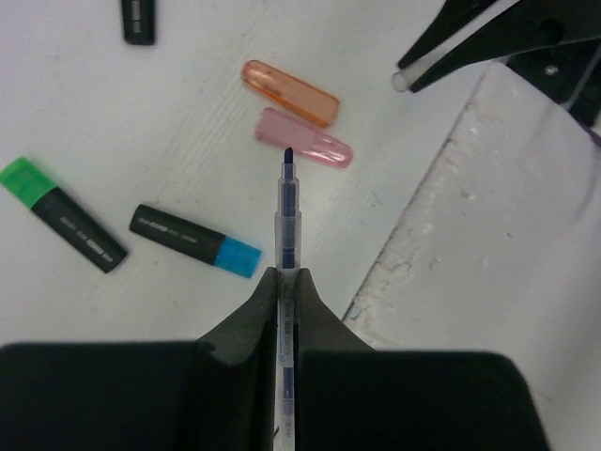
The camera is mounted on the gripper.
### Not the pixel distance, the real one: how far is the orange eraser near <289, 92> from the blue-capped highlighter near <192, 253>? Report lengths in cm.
They're about 15.1 cm apart.

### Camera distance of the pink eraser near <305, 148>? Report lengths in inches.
I'd estimate 11.9 in.

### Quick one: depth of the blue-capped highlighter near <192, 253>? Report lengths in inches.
11.4 in, roughly.

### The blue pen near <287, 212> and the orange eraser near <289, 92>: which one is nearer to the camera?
The blue pen is in front.

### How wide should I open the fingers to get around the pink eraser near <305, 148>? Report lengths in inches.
1.1 in wide.

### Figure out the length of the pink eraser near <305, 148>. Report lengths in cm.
My estimate is 8.3 cm.

